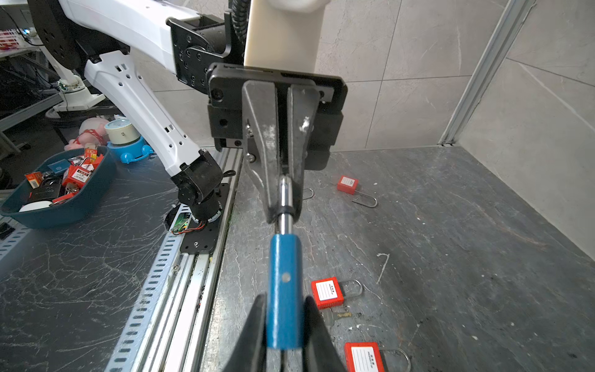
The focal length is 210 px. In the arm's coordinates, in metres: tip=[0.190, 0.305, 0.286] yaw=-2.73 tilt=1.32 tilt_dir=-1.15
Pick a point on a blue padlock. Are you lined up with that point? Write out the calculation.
Blue padlock: pixel (285, 267)
Spot straight below the gripper: (282, 305)
Error right in the picture ≈ 0.002 m
Error up in the picture ≈ 0.004 m
Picture right, in the arm's axes = (cos(yaw), sin(yaw)) = (cos(-2.73), sin(-2.73)) = (-0.916, -0.400)
Picture up, in the arm's axes = (-sin(yaw), cos(yaw)) = (0.400, -0.916)
Move = error right · picture right + error up · picture up = 0.002 · (-0.916, -0.400) + 0.004 · (0.400, -0.916) = (0.000, -0.004) m
New position = tip + move = (0.190, 0.305) + (0.000, -0.004) = (0.190, 0.301) m
Distance to move = √(0.000² + (-0.004)²) = 0.004 m
Lined up (within 0.02 m)? 0.004 < 0.02, so yes
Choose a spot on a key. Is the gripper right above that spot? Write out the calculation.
Key: pixel (336, 315)
Spot straight below the gripper: (282, 305)
Error right in the picture ≈ 0.088 m
Error up in the picture ≈ 0.090 m (measured in the arm's xy plane; from this camera angle, the point appears below the landing spot)
Picture right, in the arm's axes = (cos(yaw), sin(yaw)) = (cos(-2.73), sin(-2.73)) = (-0.916, -0.400)
Picture up, in the arm's axes = (-sin(yaw), cos(yaw)) = (0.400, -0.916)
Move = error right · picture right + error up · picture up = 0.088 · (-0.916, -0.400) + 0.090 · (0.400, -0.916) = (-0.045, -0.118) m
New position = tip + move = (0.190, 0.305) + (-0.045, -0.118) = (0.145, 0.187) m
Distance to move = √((-0.045)² + (-0.118)²) = 0.126 m
Lined up (within 0.02 m)? 0.126 ≥ 0.02, so no
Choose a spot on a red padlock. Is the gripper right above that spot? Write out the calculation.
Red padlock: pixel (327, 291)
Spot straight below the gripper: (282, 305)
Error right in the picture ≈ 0.074 m
Error up in the picture ≈ 0.117 m
Picture right, in the arm's axes = (cos(yaw), sin(yaw)) = (cos(-2.73), sin(-2.73)) = (-0.916, -0.400)
Picture up, in the arm's axes = (-sin(yaw), cos(yaw)) = (0.400, -0.916)
Move = error right · picture right + error up · picture up = 0.074 · (-0.916, -0.400) + 0.117 · (0.400, -0.916) = (-0.021, -0.137) m
New position = tip + move = (0.190, 0.305) + (-0.021, -0.137) = (0.169, 0.168) m
Distance to move = √((-0.021)² + (-0.137)²) = 0.139 m
Lined up (within 0.02 m)? 0.139 ≥ 0.02, so no
